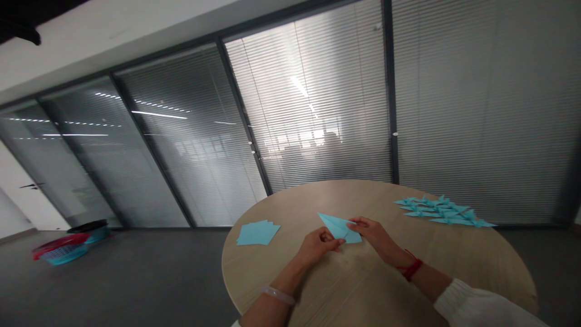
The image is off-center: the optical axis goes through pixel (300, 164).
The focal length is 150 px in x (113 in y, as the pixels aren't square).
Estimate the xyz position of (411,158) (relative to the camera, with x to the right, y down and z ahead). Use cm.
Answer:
(83.2, -6.1, 109.2)

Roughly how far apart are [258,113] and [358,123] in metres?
0.800

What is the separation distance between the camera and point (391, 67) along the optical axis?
898mm

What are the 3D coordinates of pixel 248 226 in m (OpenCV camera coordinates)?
(-0.206, 0.329, 0.576)

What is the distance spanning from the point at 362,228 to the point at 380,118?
1050 millimetres

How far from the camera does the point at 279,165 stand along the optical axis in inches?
53.08

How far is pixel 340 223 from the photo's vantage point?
0.388 metres

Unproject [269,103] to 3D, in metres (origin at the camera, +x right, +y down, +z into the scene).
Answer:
(-0.244, -0.632, 1.140)

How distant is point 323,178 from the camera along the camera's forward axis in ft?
4.073

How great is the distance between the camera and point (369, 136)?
1102 mm

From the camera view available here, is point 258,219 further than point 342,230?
Yes

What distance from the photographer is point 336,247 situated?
35.2 centimetres

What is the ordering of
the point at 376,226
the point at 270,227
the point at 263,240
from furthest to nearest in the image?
the point at 270,227, the point at 263,240, the point at 376,226

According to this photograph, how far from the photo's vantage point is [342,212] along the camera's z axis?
1.992ft

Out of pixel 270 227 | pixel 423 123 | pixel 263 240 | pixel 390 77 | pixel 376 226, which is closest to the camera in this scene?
pixel 376 226

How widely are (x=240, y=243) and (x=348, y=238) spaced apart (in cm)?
35.1

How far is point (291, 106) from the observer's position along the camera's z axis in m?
1.118

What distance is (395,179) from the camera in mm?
1159

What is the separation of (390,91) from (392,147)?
50.8 cm

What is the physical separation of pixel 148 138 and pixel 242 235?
1.795m

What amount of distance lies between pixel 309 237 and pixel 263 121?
1.154 m

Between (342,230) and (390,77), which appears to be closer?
(342,230)
